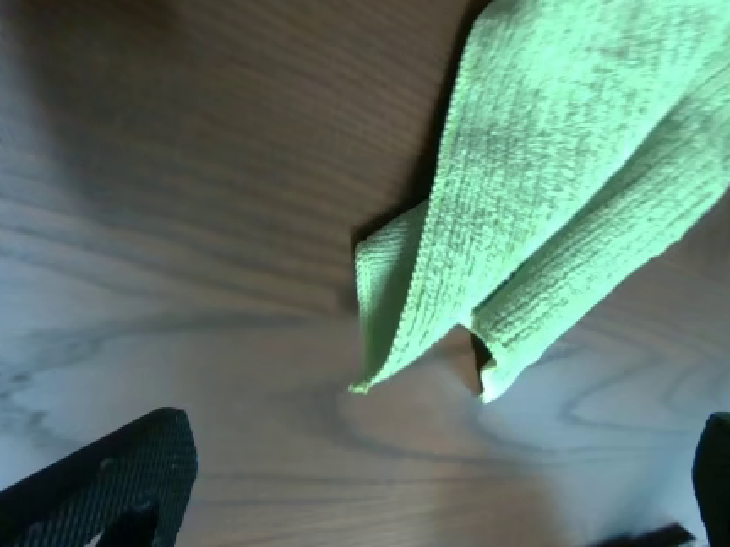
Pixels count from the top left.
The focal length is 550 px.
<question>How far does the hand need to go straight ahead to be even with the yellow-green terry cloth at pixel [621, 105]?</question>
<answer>5.9 in.</answer>
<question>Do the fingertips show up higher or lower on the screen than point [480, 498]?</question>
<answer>Higher.</answer>
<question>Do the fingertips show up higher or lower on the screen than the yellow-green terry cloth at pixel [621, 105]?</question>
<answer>Lower.</answer>
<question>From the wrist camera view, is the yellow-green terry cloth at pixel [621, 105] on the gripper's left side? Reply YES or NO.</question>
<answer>NO.</answer>
